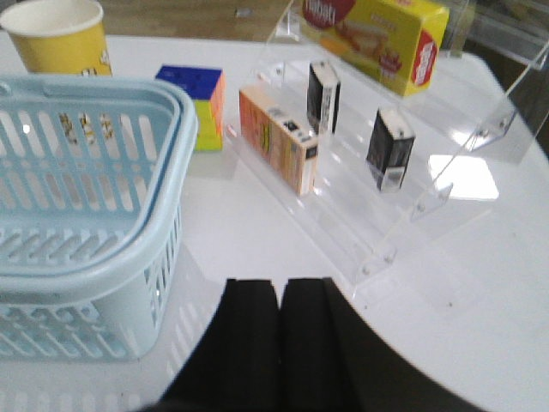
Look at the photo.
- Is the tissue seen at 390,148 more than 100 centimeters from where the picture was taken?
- no
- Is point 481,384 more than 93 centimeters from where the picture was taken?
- no
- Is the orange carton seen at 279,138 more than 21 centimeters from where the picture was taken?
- yes
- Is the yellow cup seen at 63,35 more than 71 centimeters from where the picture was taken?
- no
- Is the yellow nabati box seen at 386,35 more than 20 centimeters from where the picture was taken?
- yes
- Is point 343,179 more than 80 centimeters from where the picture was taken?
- no
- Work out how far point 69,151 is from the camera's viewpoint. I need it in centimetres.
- 42.8 centimeters
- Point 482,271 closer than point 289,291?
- no
